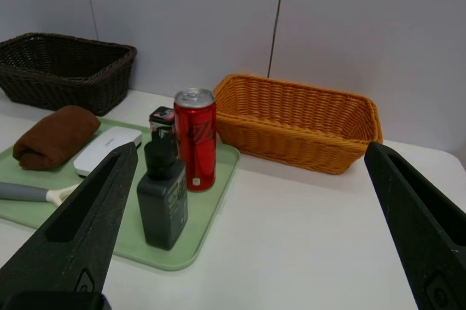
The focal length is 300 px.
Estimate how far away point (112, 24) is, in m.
0.652
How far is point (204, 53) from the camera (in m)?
0.629
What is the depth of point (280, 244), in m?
0.392
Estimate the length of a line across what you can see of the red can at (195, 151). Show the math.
Real span ≈ 14.9 cm
Edge pixels: (194, 88), (196, 191)
Span in the image = √((196 − 194)² + (191 − 88)²) = 103 px
